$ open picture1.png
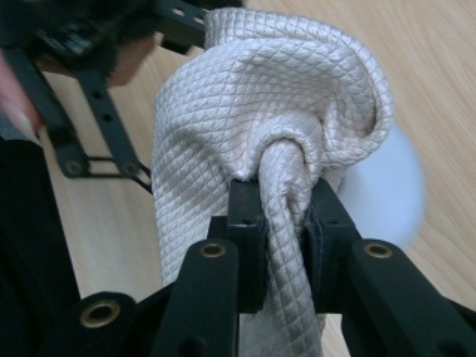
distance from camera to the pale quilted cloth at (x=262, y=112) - 9.4 cm.
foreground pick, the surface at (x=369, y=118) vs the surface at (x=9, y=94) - The surface at (x=369, y=118).
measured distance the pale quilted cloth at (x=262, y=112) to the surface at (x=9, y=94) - 10.5 cm.
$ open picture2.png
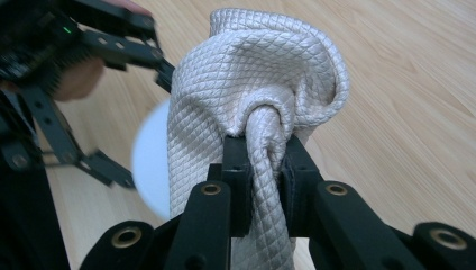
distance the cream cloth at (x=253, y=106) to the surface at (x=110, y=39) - 11.7 cm.
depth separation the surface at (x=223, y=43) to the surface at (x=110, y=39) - 6.6 cm.
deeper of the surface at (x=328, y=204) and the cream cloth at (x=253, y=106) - The cream cloth at (x=253, y=106).
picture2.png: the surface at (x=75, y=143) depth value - 14.4 cm.
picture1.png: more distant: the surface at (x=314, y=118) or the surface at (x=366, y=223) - The surface at (x=366, y=223).
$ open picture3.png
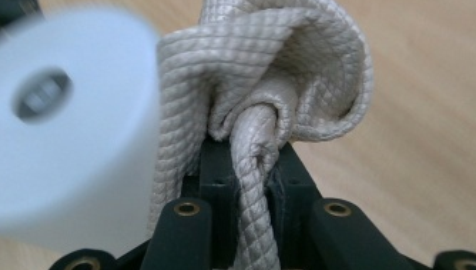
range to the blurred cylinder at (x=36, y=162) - 8.2 cm.
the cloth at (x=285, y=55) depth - 8.9 cm.
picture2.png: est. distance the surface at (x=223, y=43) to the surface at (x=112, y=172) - 10.8 cm.
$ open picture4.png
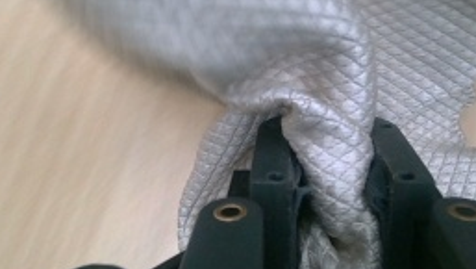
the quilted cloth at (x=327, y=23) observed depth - 7.8 cm.
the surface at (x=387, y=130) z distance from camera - 9.1 cm.
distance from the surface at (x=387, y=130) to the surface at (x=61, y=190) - 10.3 cm.
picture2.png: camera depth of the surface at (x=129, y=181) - 15.0 cm.
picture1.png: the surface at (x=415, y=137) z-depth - 25.3 cm.
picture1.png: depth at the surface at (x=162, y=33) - 15.2 cm.
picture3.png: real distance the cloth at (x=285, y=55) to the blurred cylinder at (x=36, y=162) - 7.6 cm.
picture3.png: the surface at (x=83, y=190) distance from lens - 8.0 cm.
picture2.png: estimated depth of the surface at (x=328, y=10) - 32.7 cm.
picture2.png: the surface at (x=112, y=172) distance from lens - 14.7 cm.
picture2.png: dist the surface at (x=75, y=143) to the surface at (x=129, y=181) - 3.8 cm.
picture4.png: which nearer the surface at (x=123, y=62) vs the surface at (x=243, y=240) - The surface at (x=243, y=240).
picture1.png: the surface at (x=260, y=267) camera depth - 7.8 cm.
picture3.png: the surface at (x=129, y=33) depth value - 9.9 cm.
